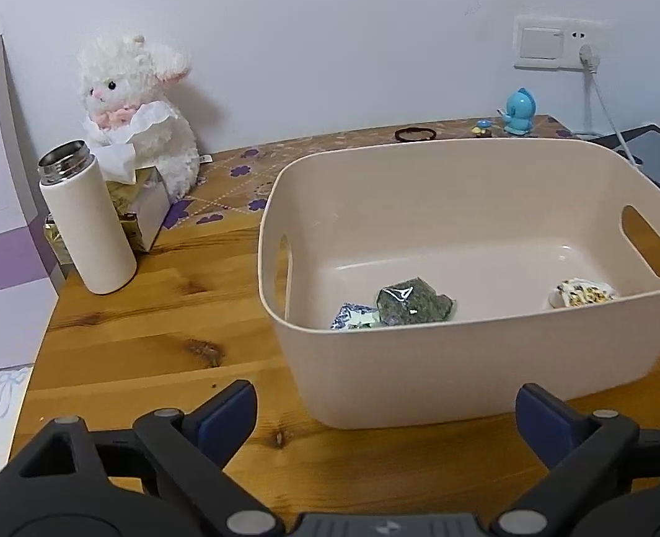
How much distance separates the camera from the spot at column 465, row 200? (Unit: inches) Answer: 16.3 inches
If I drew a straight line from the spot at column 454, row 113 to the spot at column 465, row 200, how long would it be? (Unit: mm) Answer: 379 millimeters
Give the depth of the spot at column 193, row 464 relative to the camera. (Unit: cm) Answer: 7.8 centimeters
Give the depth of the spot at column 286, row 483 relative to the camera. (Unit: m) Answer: 0.291 meters
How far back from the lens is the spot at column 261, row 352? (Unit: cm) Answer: 38.5 centimeters
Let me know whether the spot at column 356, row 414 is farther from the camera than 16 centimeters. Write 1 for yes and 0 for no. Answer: 1
